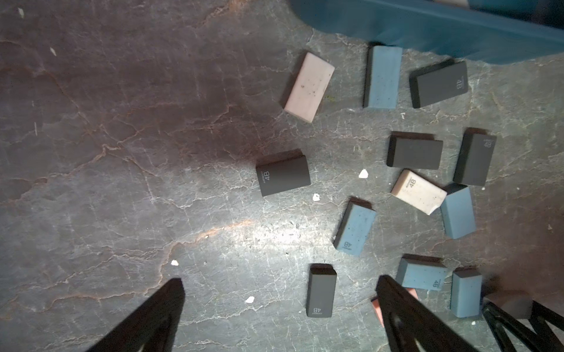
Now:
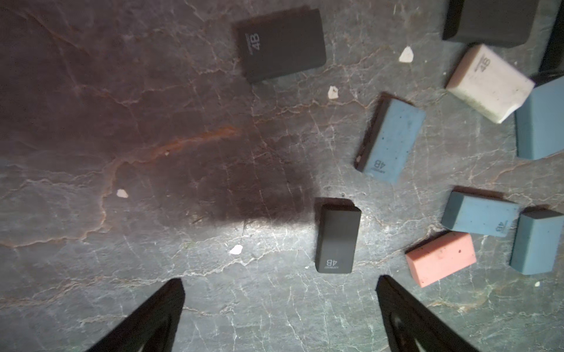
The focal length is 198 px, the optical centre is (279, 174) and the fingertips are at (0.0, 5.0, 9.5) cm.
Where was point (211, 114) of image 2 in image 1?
[236, 212]
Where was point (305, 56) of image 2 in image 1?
[297, 182]
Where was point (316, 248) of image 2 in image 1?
[306, 298]
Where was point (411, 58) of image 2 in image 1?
[366, 175]
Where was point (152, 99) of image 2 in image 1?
[199, 204]
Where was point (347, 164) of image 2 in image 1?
[327, 241]
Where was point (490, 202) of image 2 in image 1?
[426, 267]
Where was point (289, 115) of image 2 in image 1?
[287, 211]
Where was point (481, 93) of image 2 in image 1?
[412, 199]
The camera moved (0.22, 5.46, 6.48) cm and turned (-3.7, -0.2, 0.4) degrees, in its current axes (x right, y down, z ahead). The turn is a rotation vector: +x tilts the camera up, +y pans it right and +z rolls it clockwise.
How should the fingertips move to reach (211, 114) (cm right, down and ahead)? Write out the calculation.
In image 1: (236, 212)
Lens distortion: small, but non-square pixels can throw off triangulation
Depth ≈ 11.8 cm
Right of the camera ≈ -4.1 cm
Down from the camera ≈ -3.3 cm
From the fingertips = (right, down, depth) - fingertips = (-4.1, -3.3, 11.8) - (0.0, 5.0, 9.5) = (-4.1, -8.3, 2.3) cm
Between the fingers? no
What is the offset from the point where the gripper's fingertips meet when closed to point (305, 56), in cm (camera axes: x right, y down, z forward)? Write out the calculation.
In image 1: (297, 182)
Lens distortion: small
Corrected for the turn = (297, 182) rotated by (3.7, 0.2, -0.4) degrees = (298, 169)
Disparity in y = 169 - 56 = 113 px
Pixels from centre = 169 - 174 = -5 px
Depth = (focal length · move down - pixels from centre · move ahead) / disparity = (198 · 5.46 - (-5) · 6.48) / 113 = (1081.08 - (-32.4)) / 113 = 1113.48 / 113 = 9.9 cm
Right of the camera ≈ 1.2 cm
Down from the camera ≈ -5.5 cm
From the fingertips = (right, down, depth) - fingertips = (1.2, -5.5, 9.9) - (0.0, 5.0, 9.5) = (1.2, -10.5, 0.4) cm
Between the fingers? no
